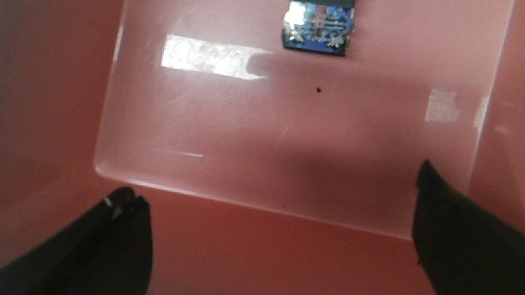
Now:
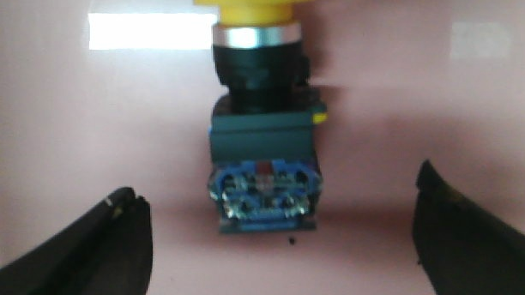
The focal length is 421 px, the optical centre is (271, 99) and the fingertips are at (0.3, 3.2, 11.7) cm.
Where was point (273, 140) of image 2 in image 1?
out of view
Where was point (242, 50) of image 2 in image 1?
out of view
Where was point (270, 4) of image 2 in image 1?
out of view
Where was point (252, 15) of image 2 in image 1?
out of view
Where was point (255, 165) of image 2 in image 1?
[316, 6]
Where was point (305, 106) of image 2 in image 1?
out of view
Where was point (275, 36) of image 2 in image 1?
out of view
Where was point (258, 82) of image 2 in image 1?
out of view
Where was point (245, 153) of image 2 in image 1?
out of view
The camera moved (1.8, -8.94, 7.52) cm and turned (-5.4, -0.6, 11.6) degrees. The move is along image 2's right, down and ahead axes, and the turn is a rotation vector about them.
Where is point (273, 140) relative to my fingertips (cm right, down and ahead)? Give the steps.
Match in image 1: out of view, so can't triangulate
Depth by eye ≈ 12.7 cm
Right of the camera = (x - centre x) × depth / focal length = (273 - 271) × 12.7 / 421 = 0.1 cm
Down from the camera = (y - centre y) × depth / focal length = (140 - 99) × 12.7 / 421 = 1.2 cm
Offset = (right, down, depth) - fingertips = (0.1, 1.2, 12.7) - (0.3, 3.2, 11.7) = (-0.2, -2.0, 1.0) cm
Would the fingertips close on that exact spot? no
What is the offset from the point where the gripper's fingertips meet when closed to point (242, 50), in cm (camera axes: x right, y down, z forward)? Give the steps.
Match in image 1: out of view, so can't triangulate
Depth by eye ≈ 12.1 cm
Right of the camera = (x - centre x) × depth / focal length = (242 - 271) × 12.1 / 421 = -0.8 cm
Down from the camera = (y - centre y) × depth / focal length = (50 - 99) × 12.1 / 421 = -1.4 cm
Offset = (right, down, depth) - fingertips = (-0.8, -1.4, 12.1) - (0.3, 3.2, 11.7) = (-1.1, -4.6, 0.4) cm
Would the fingertips close on that exact spot? no
